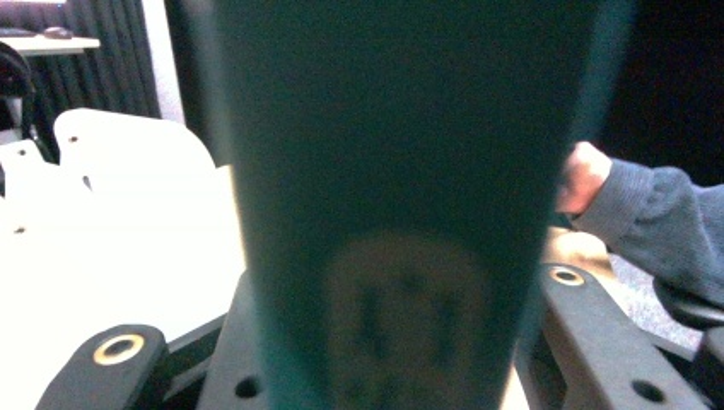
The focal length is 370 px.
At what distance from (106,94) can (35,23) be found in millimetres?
399

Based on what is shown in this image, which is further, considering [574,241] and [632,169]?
[574,241]

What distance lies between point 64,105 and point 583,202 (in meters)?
2.123

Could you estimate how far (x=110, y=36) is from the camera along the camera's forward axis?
183.1 centimetres

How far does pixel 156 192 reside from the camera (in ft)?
1.011

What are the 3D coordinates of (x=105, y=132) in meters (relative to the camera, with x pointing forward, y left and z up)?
(0.302, 0.211, 0.060)

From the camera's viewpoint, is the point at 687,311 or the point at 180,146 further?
the point at 687,311

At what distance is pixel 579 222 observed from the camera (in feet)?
1.289

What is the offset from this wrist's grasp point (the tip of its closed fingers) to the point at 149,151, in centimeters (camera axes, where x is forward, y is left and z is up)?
(17.8, 17.8, 5.0)

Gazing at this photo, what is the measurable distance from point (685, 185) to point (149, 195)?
19.23 inches

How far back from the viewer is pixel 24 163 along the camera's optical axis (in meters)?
0.256

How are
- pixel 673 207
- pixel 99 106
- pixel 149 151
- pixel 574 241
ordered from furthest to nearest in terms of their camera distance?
1. pixel 99 106
2. pixel 574 241
3. pixel 673 207
4. pixel 149 151

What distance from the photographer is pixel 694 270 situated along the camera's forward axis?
0.351 m

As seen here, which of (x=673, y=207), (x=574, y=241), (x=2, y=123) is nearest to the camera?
(x=673, y=207)

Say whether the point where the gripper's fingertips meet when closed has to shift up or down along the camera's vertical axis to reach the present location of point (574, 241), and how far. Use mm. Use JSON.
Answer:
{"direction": "down", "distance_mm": 39}

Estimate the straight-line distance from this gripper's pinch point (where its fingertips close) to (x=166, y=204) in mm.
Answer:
262

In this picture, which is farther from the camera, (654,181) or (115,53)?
(115,53)

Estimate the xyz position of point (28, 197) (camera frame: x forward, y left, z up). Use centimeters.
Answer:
(27.1, 24.6, 0.6)

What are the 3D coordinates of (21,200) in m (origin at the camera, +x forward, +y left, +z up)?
(0.275, 0.255, 0.004)

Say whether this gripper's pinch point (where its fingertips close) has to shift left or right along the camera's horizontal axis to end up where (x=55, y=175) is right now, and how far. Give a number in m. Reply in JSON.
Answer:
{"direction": "left", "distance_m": 0.216}

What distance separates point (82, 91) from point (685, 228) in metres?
2.243

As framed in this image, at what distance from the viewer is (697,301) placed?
14.32 inches

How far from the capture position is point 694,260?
349mm

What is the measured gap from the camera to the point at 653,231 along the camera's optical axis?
36.1cm

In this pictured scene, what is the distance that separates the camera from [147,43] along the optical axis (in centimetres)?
203.6

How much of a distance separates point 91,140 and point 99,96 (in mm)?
1942

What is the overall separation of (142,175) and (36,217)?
0.078 meters
